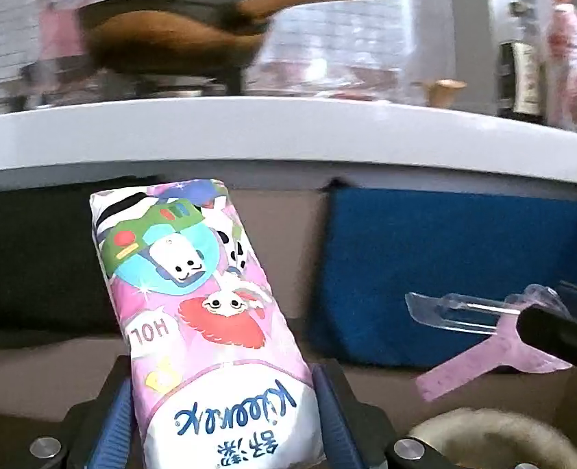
The distance between the lens and the tissue pack at pixel (207, 334) is 11 cm.
The distance between the lens and the pan at pixel (170, 32) is 47 cm.
The distance between the lens and pixel (253, 370) is 10 cm.
The distance between the lens and pixel (129, 332) is 10 cm.
The distance between the lens and pixel (403, 404) is 45 cm.
